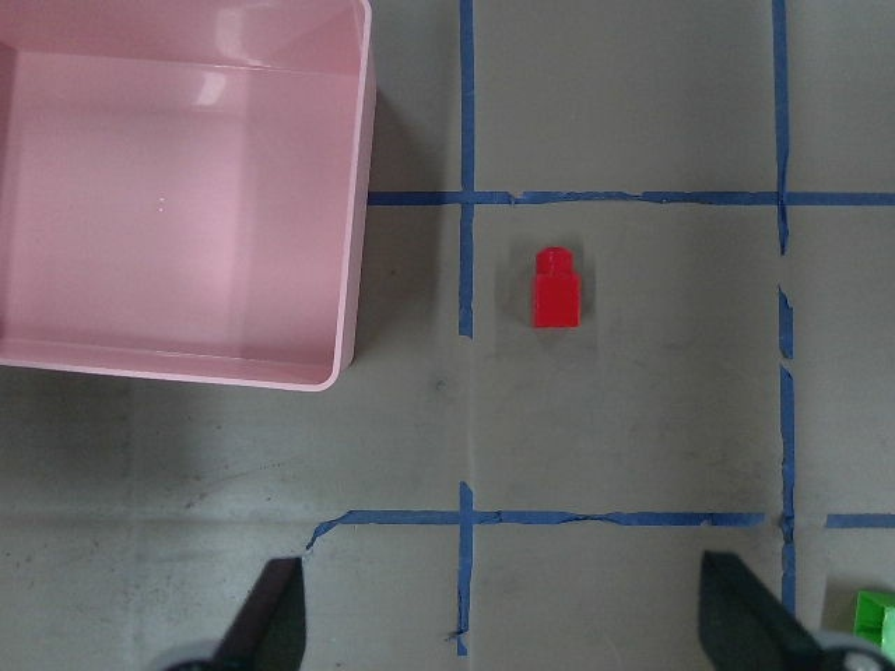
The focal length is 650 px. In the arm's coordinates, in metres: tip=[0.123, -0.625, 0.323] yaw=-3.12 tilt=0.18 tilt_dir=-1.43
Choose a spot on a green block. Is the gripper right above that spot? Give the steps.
Green block: pixel (874, 615)
Where the gripper would land: (478, 451)
Gap right in the picture: about 0.285 m
Gap up in the picture: about -0.122 m
Picture right, in the arm's axes = (cos(yaw), sin(yaw)) = (cos(-3.12), sin(-3.12)) = (-1.000, -0.022)
Picture up, in the arm's axes = (-sin(yaw), cos(yaw)) = (0.022, -1.000)
Move = gap right * picture right + gap up * picture up = 0.285 * (-1.000, -0.022) + (-0.122) * (0.022, -1.000) = (-0.288, 0.116) m
Target = tip + move = (0.123, -0.625) + (-0.288, 0.116) = (-0.165, -0.509) m
Length of the move = sqrt((-0.288)^2 + 0.116^2) = 0.310 m
Lined up (within 0.02 m)? 0.310 >= 0.02, so no
